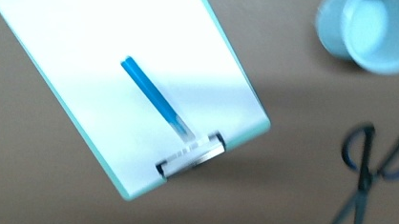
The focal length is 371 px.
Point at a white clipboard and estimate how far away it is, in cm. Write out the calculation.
Location: (89, 11)
Endpoints: (52, 89), (210, 7)
Span in pixels = √((210 - 52)² + (89 - 7)²) = 178 px
Actual span ≈ 22.1 cm
Depth = focal length · actual span / span in pixels = 371 · 22.1 / 178 = 46.1 cm
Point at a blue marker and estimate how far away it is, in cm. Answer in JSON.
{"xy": [154, 97], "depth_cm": 45.0}
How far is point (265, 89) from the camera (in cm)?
46.0
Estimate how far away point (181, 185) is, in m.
0.498
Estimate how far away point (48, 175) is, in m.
0.497
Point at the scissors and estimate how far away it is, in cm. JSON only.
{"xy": [368, 175], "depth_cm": 48.8}
